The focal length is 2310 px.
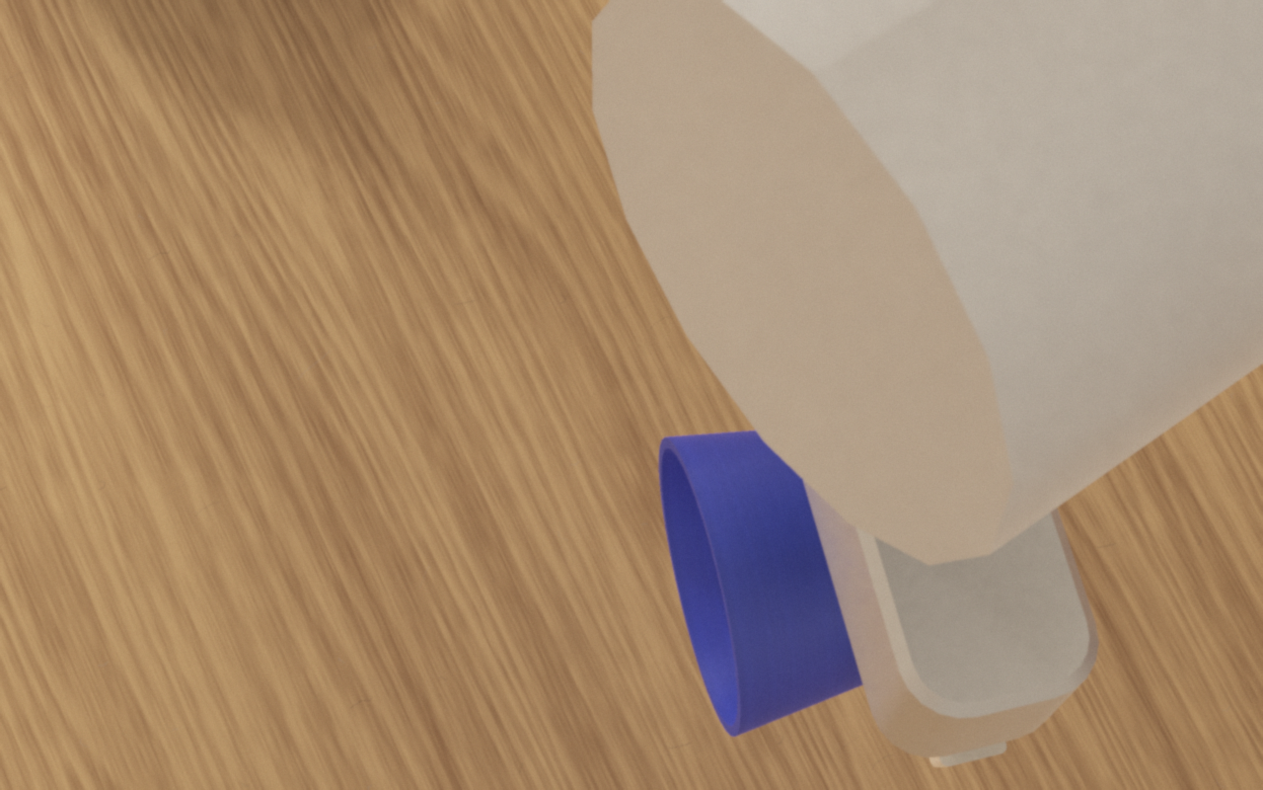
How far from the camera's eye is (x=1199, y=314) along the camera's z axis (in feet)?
1.15

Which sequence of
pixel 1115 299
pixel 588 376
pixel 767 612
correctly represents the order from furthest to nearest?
1. pixel 588 376
2. pixel 767 612
3. pixel 1115 299

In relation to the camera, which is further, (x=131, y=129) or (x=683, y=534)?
(x=131, y=129)

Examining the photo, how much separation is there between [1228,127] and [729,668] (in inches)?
13.24

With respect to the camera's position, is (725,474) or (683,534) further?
(683,534)

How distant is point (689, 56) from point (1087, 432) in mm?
84

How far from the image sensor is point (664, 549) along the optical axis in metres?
0.74

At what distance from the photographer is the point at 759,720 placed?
0.61m

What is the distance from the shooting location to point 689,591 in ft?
2.17

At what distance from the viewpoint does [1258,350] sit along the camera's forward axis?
37.5 cm

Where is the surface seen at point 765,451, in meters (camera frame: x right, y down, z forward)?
(0.035, 0.015, 0.608)

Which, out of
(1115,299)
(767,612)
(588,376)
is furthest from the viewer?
(588,376)

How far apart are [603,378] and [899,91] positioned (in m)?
0.43

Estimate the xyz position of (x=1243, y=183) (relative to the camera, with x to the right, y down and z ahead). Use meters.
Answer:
(0.091, -0.031, 0.343)

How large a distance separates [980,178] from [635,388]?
1.434 ft

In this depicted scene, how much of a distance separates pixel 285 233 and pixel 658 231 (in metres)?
0.37

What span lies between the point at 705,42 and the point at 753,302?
5.5cm

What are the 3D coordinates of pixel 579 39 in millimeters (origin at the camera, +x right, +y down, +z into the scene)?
(-18, -123, 797)

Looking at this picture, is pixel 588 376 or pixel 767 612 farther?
pixel 588 376

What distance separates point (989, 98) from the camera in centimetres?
33.0

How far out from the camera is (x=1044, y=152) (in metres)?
0.33

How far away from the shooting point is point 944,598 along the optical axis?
19.85 inches

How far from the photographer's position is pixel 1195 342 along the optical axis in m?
0.35
